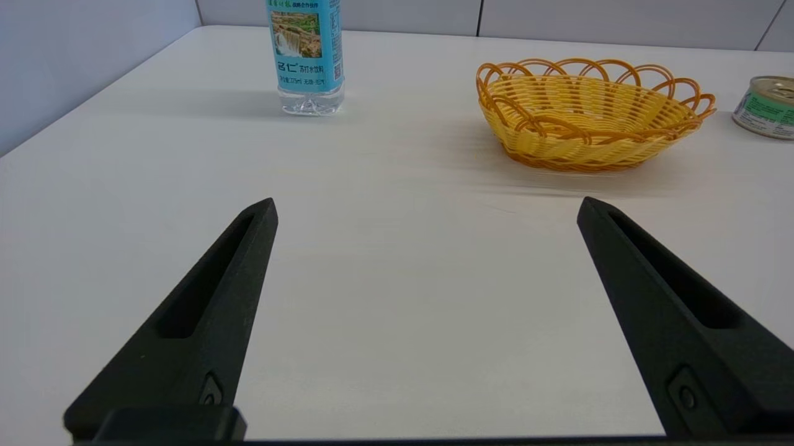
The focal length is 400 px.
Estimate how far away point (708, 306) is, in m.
0.08
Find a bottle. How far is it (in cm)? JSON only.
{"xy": [304, 20], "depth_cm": 31.9}
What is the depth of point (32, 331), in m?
0.19
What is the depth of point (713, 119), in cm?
40.8
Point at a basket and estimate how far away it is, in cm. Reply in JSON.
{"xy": [558, 121], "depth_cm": 29.7}
